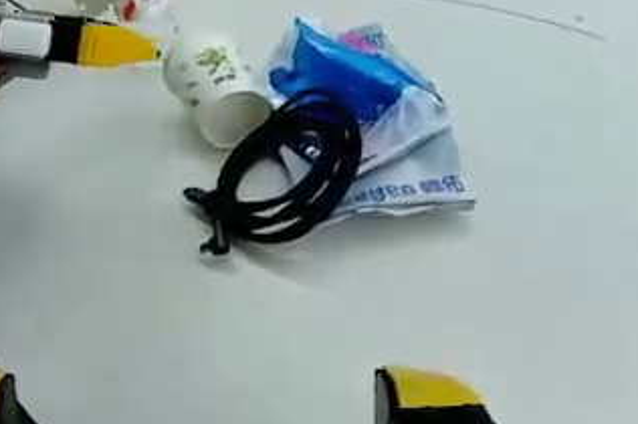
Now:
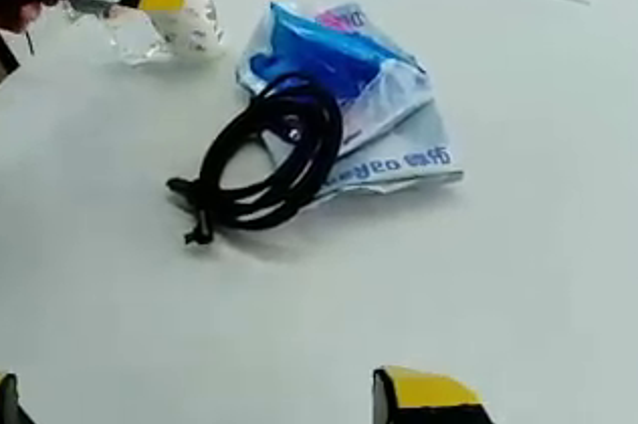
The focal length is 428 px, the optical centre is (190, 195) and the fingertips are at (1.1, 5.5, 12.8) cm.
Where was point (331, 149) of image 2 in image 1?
[349, 168]
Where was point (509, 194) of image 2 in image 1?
[519, 224]
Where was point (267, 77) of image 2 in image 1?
[287, 92]
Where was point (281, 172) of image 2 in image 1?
[299, 188]
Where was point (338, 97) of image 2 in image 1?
[358, 118]
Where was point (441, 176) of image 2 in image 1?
[454, 204]
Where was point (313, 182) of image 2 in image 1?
[330, 200]
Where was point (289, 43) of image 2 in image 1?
[311, 60]
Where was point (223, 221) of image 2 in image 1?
[238, 233]
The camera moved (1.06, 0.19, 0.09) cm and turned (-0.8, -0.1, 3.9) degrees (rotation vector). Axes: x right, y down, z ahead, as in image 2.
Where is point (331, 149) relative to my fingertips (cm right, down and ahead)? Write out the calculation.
In image 1: (349, 168)
Lens distortion: too large to triangulate
Estimated depth ≈ 22.1 cm
Right of the camera ≈ 7.6 cm
Down from the camera ≈ -2.5 cm
From the fingertips = (right, down, depth) − fingertips = (7.6, -2.5, 22.1) − (1.1, 5.5, 12.8) = (6.5, -8.0, 9.3) cm
Would the fingertips close on that exact spot? no
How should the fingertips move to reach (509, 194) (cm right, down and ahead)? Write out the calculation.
In image 1: (519, 224)
Lens distortion: too large to triangulate
Estimated depth ≈ 19.4 cm
Right of the camera ≈ 18.1 cm
Down from the camera ≈ 0.0 cm
From the fingertips = (right, down, depth) − fingertips = (18.1, 0.0, 19.4) − (1.1, 5.5, 12.8) = (17.0, -5.5, 6.6) cm
Would the fingertips close on that exact spot? no
